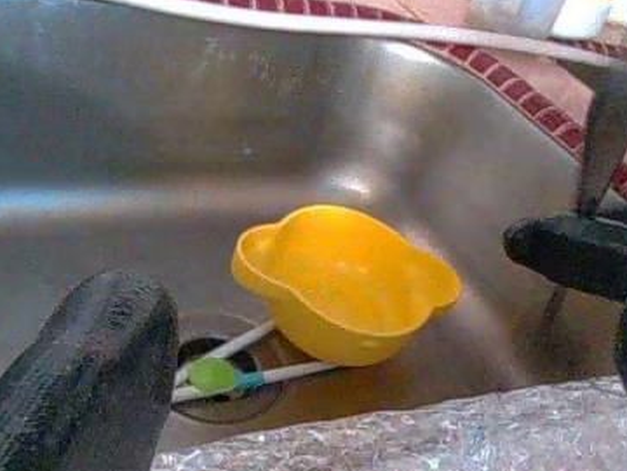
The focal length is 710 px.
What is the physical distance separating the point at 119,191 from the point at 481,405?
1.120ft

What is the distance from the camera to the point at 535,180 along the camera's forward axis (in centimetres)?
43.8

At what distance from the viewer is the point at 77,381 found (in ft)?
0.238

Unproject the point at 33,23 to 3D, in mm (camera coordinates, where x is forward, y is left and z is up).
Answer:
(385, 148, 112)

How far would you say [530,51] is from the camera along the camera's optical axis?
511 millimetres

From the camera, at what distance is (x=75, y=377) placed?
0.073m

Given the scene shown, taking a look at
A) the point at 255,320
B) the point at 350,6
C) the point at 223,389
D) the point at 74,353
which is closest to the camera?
the point at 74,353

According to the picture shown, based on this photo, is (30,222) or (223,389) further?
(30,222)

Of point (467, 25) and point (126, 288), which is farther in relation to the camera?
point (467, 25)

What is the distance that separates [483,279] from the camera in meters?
0.472

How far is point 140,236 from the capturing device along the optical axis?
0.455 meters

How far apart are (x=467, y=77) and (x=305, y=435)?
0.375 meters

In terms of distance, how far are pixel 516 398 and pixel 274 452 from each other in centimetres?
6.8

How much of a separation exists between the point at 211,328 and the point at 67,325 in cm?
33.3

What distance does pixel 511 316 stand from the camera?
1.486 ft

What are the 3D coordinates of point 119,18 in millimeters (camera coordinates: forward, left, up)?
(402, 108, 120)

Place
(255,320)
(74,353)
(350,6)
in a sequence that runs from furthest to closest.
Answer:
(350,6) → (255,320) → (74,353)

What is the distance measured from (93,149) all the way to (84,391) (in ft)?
1.291

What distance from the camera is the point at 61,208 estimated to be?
0.444 m

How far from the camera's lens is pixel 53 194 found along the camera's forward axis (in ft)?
1.448

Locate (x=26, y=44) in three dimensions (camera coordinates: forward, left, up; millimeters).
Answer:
(389, 154, 102)

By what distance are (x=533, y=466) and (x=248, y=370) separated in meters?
0.253

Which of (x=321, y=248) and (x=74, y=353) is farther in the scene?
(x=321, y=248)
